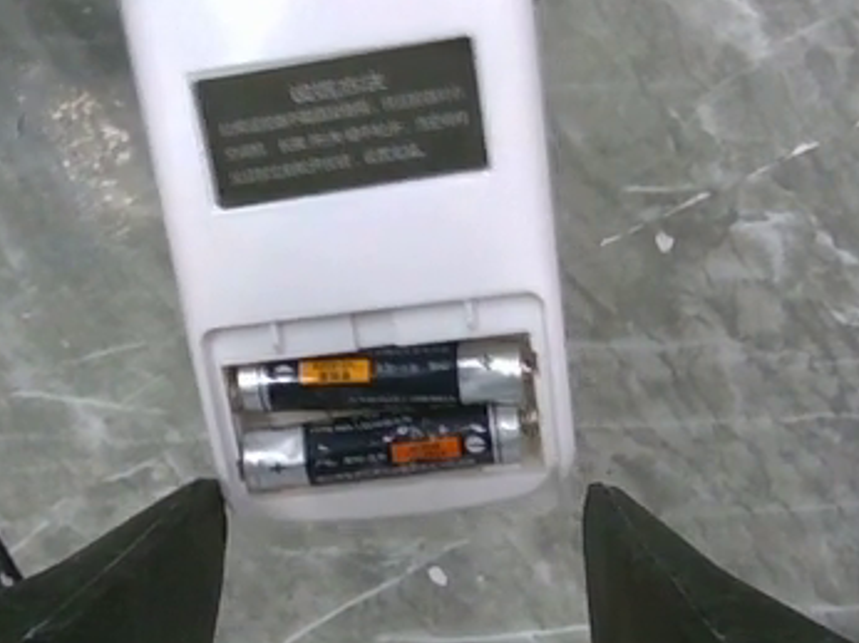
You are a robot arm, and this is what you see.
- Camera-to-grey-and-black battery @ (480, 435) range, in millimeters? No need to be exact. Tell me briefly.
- Close to 142 mm.
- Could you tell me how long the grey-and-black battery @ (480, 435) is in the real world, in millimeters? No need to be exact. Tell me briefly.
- Around 42 mm, longest side.
